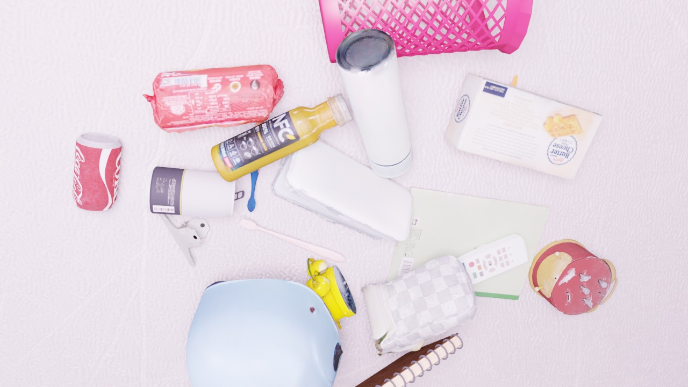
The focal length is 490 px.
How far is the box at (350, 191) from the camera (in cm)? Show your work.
Edges: (282, 164), (410, 225)
True span ~ 21.3 cm
Apparent span = sqrt((410 - 282)**2 + (225 - 164)**2) = 142 px
Depth = focal length * true span / apparent span = 490 * 21.3 / 142 = 73.5 cm
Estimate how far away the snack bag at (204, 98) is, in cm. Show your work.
Edges: (144, 97), (284, 86)
True span ~ 18.0 cm
Apparent span = sqrt((284 - 144)**2 + (97 - 86)**2) = 140 px
Depth = focal length * true span / apparent span = 490 * 18.0 / 140 = 63.0 cm
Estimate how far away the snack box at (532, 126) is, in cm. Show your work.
Edges: (454, 108), (588, 148)
True span ~ 20.7 cm
Apparent span = sqrt((588 - 454)**2 + (148 - 108)**2) = 140 px
Depth = focal length * true span / apparent span = 490 * 20.7 / 140 = 72.5 cm
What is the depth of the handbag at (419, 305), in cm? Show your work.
Edges: (370, 327), (472, 286)
True span ~ 17.2 cm
Apparent span = sqrt((472 - 370)**2 + (327 - 286)**2) = 110 px
Depth = focal length * true span / apparent span = 490 * 17.2 / 110 = 76.6 cm
